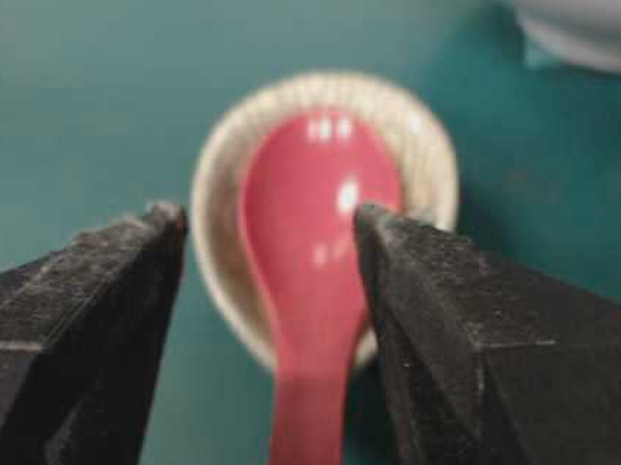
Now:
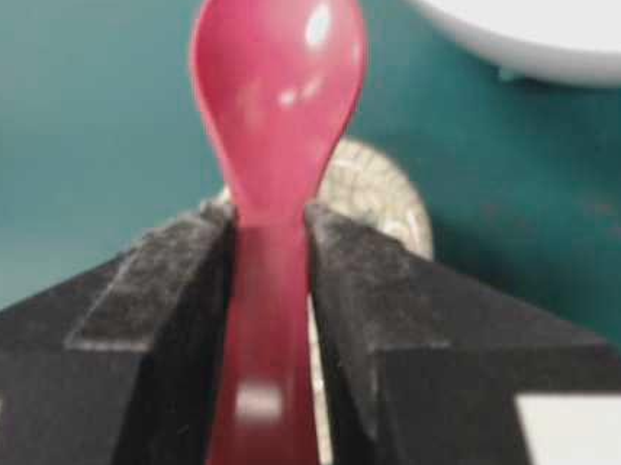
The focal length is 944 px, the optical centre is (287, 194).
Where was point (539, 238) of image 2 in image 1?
[568, 210]
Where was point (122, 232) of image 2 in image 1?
[110, 180]
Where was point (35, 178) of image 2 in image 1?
[21, 125]
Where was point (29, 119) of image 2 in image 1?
[22, 70]
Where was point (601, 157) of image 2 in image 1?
out of view
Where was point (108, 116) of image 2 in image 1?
[107, 73]
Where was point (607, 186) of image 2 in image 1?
out of view
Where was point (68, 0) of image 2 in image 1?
out of view
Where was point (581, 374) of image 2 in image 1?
on the gripper
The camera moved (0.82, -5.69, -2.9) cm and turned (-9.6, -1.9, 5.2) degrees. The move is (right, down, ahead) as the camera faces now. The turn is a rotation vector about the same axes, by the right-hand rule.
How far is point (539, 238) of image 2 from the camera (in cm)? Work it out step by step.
Same point in image 1: (568, 210)
Lens distortion: small
Corrected for the turn = (568, 210) rotated by (9.6, 1.9, -5.2) degrees = (600, 22)
Disparity in y = 22 - 238 = -216 px
Pixels from centre = 22 - 194 = -172 px
Depth = (focal length · move down - pixels from centre · move ahead) / disparity = (944 · (-5.69) - (-172) · (-2.9)) / (-216) = (-5371.36 - 498.8) / (-216) = -5870.16 / (-216) = 27.2 cm
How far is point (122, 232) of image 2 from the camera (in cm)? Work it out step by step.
Same point in image 1: (110, 180)
Lens distortion: small
Corrected for the turn = (110, 180) rotated by (9.6, 1.9, -5.2) degrees = (132, 36)
Disparity in y = 36 - 232 = -196 px
Pixels from centre = 36 - 194 = -158 px
Depth = (focal length · move down - pixels from centre · move ahead) / disparity = (944 · (-5.69) - (-158) · (-2.9)) / (-196) = (-5371.36 - 458.2) / (-196) = -5829.56 / (-196) = 29.7 cm
